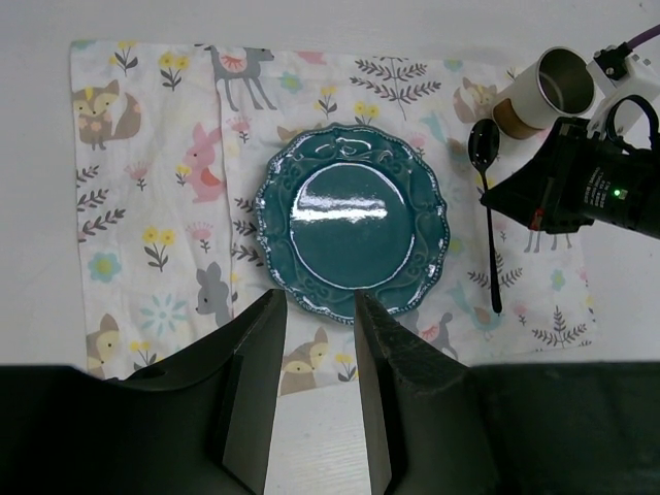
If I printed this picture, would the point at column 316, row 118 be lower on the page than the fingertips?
no
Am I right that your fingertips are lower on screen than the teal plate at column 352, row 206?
yes
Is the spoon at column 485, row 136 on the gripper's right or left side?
right
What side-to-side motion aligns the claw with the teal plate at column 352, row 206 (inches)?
1.0 in to the right
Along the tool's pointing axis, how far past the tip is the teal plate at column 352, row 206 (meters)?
~0.218 m
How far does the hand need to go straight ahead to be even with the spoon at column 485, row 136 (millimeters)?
~291 mm
